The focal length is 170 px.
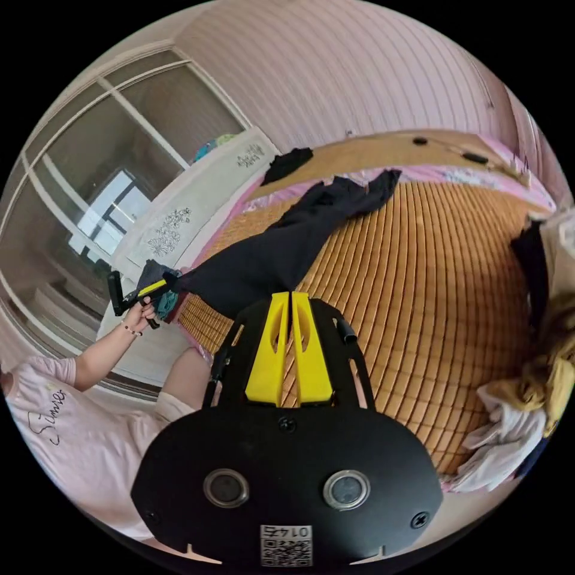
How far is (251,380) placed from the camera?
0.207 ft

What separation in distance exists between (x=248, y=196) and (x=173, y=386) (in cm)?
151.4

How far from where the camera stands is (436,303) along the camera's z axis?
0.269 metres

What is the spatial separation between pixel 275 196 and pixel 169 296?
909 mm

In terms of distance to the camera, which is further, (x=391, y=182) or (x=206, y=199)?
(x=206, y=199)

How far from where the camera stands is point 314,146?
4.478 ft

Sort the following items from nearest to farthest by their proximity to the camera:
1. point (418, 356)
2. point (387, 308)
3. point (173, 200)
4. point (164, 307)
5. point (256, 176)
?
point (418, 356) → point (387, 308) → point (164, 307) → point (173, 200) → point (256, 176)

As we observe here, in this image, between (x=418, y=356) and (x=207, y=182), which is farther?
(x=207, y=182)

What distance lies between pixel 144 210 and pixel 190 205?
0.371m

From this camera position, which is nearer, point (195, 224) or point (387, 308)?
point (387, 308)

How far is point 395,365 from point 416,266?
24.1cm

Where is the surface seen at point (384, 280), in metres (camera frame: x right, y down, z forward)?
(0.243, -0.030, 0.371)

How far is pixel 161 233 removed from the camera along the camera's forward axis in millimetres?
996

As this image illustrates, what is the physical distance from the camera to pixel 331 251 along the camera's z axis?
51.1cm

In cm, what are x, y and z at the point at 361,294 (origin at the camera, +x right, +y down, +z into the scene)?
(18.2, 0.3, 38.2)

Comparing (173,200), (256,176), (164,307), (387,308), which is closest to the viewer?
(387,308)

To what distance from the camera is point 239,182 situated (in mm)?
1343

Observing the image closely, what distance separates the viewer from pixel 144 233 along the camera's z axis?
3.009ft

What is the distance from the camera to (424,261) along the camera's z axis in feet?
1.068

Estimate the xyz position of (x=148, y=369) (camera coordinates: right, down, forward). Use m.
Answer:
(-1.142, 0.631, 1.031)

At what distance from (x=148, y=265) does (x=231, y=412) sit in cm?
106.5

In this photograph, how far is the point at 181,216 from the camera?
107.2 centimetres

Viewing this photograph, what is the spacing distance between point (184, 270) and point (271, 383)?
1048 millimetres
